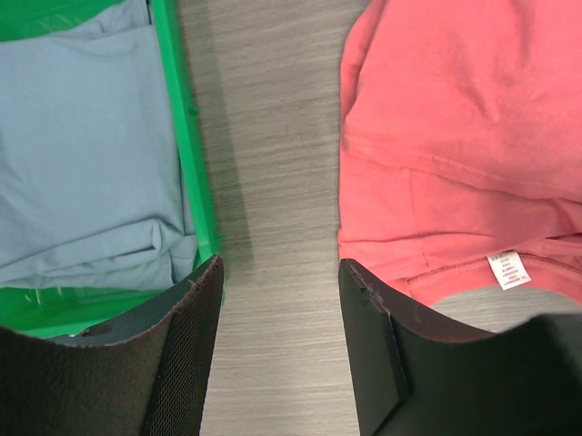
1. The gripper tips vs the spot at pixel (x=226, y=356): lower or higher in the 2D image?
The gripper tips are higher in the 2D image.
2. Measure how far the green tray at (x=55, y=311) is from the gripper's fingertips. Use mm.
341 millimetres, roughly.
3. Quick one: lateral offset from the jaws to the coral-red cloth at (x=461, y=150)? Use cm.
I'd say 14.8 centimetres to the right.
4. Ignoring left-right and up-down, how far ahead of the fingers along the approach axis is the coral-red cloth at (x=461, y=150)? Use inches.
Approx. 6.1 inches.
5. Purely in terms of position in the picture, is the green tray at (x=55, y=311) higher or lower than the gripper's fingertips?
In the picture, the green tray at (x=55, y=311) appears lower than the gripper's fingertips.
